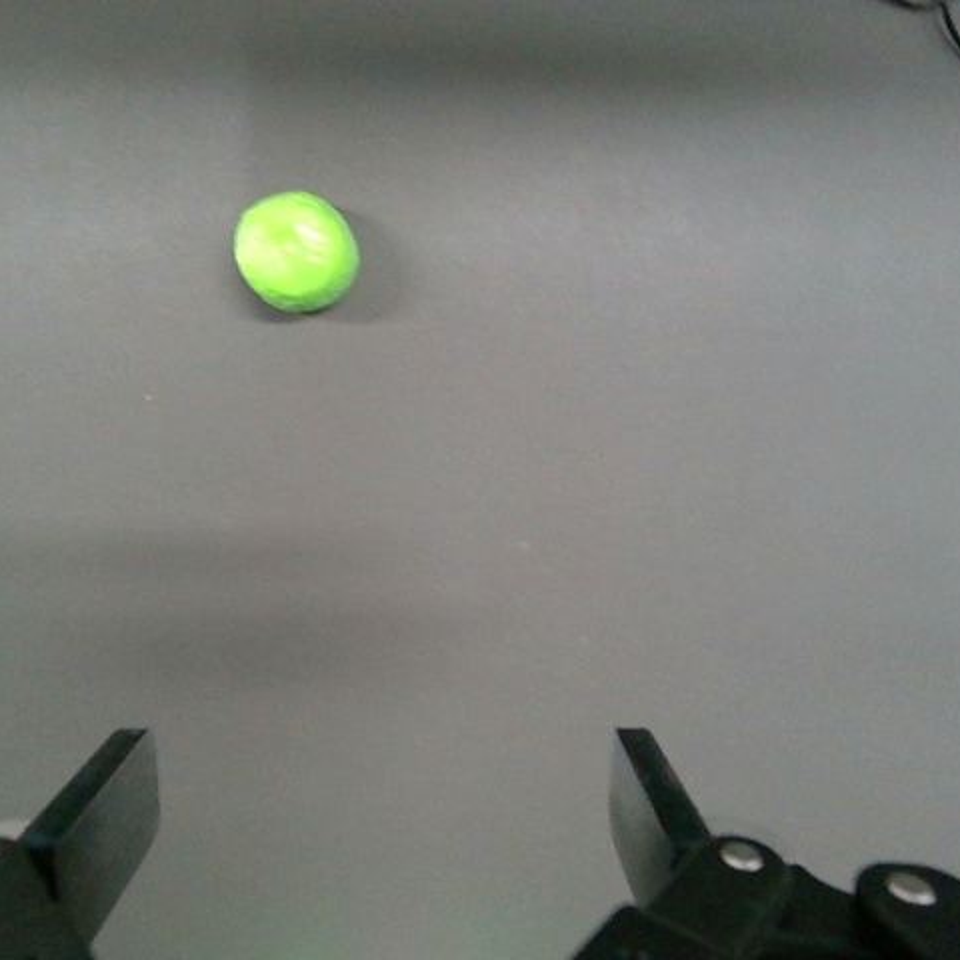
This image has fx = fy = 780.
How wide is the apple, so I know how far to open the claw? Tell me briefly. 7.4 cm, roughly.
